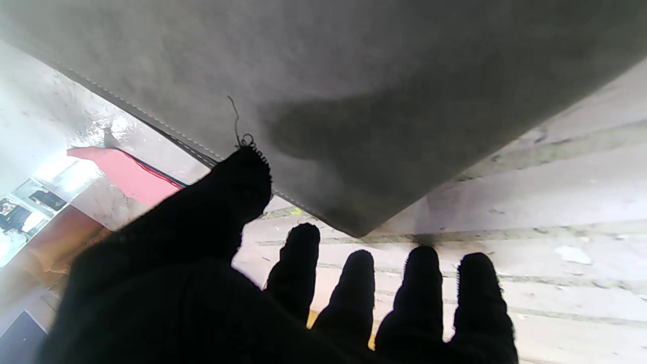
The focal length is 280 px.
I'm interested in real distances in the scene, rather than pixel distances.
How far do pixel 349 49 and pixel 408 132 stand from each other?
0.114 ft

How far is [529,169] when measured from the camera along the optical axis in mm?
100

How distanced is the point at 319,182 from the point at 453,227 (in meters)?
0.075

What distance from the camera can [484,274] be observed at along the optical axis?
0.410ft

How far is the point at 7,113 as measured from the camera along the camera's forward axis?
11.81 inches

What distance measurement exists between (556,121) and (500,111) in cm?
2.0

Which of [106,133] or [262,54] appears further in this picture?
[106,133]

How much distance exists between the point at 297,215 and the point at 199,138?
0.083 m

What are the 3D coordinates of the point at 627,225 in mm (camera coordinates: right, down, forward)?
(114, 16, 101)

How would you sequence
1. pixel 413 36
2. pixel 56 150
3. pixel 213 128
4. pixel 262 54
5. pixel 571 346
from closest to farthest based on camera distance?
1. pixel 413 36
2. pixel 262 54
3. pixel 213 128
4. pixel 571 346
5. pixel 56 150

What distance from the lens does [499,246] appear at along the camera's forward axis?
0.144 metres

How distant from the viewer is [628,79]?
68 millimetres

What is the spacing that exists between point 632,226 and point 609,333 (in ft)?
0.390

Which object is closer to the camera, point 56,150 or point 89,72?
point 89,72

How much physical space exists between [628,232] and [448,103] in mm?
92

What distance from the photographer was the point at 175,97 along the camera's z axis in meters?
0.134

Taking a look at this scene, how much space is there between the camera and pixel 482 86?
7.6 centimetres

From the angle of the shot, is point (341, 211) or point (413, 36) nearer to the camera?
point (413, 36)

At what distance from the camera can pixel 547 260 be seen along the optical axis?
0.451 ft

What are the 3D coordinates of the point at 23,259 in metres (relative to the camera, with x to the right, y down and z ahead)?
(-0.843, 0.219, 0.753)

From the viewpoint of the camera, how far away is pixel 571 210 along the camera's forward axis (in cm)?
10.7

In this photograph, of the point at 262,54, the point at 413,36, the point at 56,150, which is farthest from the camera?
the point at 56,150

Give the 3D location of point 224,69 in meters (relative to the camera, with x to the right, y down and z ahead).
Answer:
(-0.039, -0.044, 0.108)
